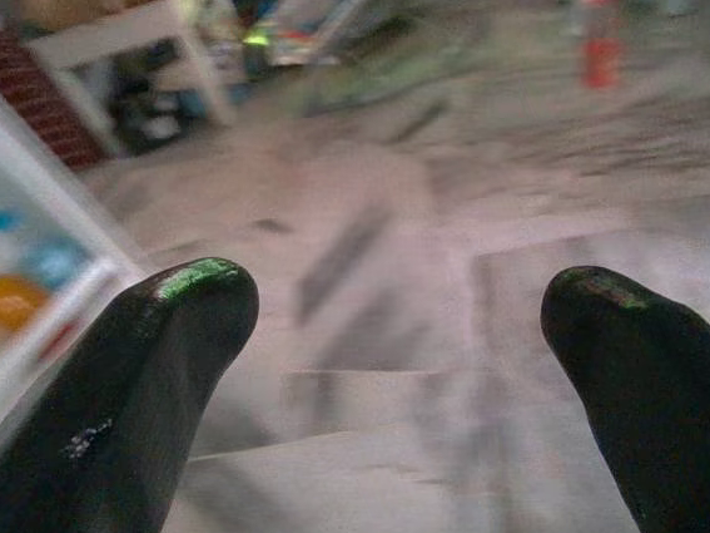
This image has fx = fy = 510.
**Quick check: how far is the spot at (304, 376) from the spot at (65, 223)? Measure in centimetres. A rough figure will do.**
~48 centimetres

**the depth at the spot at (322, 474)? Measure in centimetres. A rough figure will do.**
~83 centimetres

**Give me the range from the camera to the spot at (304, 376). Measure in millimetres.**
~944 millimetres

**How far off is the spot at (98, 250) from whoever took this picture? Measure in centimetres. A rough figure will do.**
~67 centimetres

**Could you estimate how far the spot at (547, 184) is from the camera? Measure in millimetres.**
~1078 millimetres

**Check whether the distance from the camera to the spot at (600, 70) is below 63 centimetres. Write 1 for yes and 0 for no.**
0

